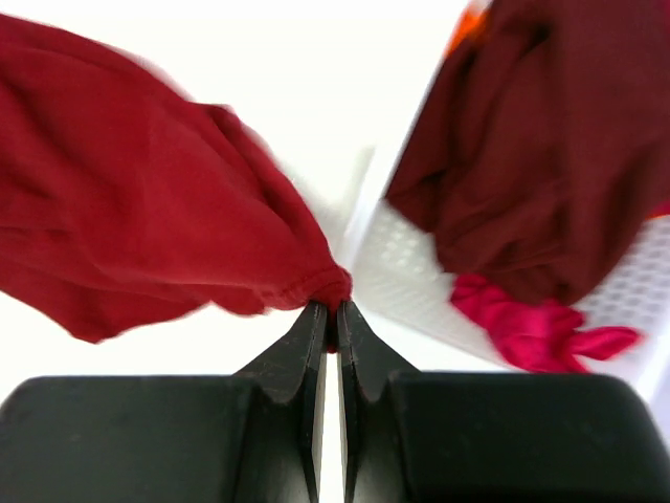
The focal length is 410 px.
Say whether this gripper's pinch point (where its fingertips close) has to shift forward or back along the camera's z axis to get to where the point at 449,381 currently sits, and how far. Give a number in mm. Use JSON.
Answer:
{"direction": "back", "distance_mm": 115}

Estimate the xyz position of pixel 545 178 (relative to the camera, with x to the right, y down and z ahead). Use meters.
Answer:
(0.129, -0.043, 0.246)

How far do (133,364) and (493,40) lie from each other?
0.335 meters

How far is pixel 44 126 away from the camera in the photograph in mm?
208

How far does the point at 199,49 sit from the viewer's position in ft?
0.981

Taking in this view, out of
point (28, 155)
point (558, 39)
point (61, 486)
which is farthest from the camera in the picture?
point (558, 39)

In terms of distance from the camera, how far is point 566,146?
238mm

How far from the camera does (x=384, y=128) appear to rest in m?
0.338

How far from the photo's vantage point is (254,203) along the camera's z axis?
0.180 m

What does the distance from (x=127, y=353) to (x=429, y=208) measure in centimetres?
25.8

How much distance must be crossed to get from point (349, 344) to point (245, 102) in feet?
0.847

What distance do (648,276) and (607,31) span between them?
0.199 meters

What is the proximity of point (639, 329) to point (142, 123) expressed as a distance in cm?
37.3

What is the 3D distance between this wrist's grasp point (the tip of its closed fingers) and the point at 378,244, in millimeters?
204

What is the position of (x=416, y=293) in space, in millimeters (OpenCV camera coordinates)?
(70, 36, 339)

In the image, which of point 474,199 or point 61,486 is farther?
point 474,199

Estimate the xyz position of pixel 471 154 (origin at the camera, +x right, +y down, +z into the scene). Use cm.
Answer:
(9.1, -6.1, 26.5)

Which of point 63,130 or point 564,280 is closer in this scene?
point 63,130

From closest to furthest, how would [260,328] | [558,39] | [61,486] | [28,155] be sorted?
[61,486], [28,155], [558,39], [260,328]

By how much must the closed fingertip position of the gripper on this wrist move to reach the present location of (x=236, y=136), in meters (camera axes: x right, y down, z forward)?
(-0.054, -0.085, 0.084)

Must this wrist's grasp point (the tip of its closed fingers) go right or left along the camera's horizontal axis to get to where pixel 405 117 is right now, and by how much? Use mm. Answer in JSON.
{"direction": "right", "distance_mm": 42}

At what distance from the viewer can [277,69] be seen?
0.313m

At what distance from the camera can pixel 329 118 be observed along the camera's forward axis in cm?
32.7

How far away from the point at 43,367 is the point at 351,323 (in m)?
0.292

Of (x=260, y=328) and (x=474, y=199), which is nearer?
(x=474, y=199)

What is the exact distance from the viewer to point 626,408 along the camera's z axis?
31 millimetres

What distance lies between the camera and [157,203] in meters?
0.208
